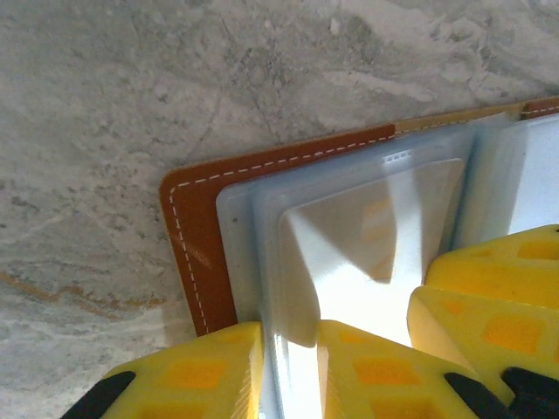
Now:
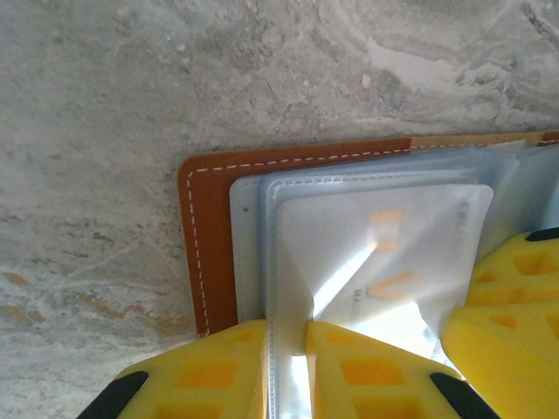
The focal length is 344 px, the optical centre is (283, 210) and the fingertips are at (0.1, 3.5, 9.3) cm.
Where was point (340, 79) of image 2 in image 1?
[306, 23]
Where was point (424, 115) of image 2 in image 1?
[396, 72]
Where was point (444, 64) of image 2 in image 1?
[418, 14]
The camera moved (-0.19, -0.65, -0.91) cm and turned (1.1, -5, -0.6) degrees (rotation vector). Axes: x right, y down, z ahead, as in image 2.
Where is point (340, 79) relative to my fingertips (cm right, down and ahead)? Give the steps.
Same point in image 1: (306, 23)
Lens distortion: small
Without the rotation = (306, 23) rotated by (-1.1, 5, 0.6) degrees = (338, 30)
Shift in y = 30 - 79 = -49 px
Pixels from centre = 30 - 210 = -180 px
Depth = (focal length × move down - pixels from centre × move ahead) / shift = (344 × (-0.65) - (-180) × (-0.91)) / (-49) = (-223.6 - 163.8) / (-49) = -387.4 / (-49) = 7.9 cm
Right of the camera = (x - centre x) × depth / focal length = (340 - 283) × 7.9 / 344 = 1.3 cm
Down from the camera = (y - centre y) × depth / focal length = (79 - 210) × 7.9 / 344 = -3.0 cm
Offset = (right, down, depth) - fingertips = (1.3, -3.0, 7.9) - (0.1, 3.5, 9.3) = (1.2, -6.5, -1.4) cm
Between the fingers? no
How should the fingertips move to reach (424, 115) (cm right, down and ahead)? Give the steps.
Same point in image 1: (396, 72)
Lens distortion: small
Without the rotation = (396, 72) rotated by (-1.1, 5, 0.6) degrees = (431, 77)
Shift in y = 77 - 115 = -38 px
Pixels from centre = 77 - 210 = -133 px
Depth = (focal length × move down - pixels from centre × move ahead) / shift = (344 × (-0.65) - (-133) × (-0.91)) / (-38) = (-223.6 - 121.03) / (-38) = -344.63 / (-38) = 9.1 cm
Right of the camera = (x - centre x) × depth / focal length = (424 - 283) × 9.1 / 344 = 3.7 cm
Down from the camera = (y - centre y) × depth / focal length = (115 - 210) × 9.1 / 344 = -2.5 cm
Offset = (right, down, depth) - fingertips = (3.7, -2.5, 9.1) - (0.1, 3.5, 9.3) = (3.6, -6.0, -0.2) cm
Between the fingers? no
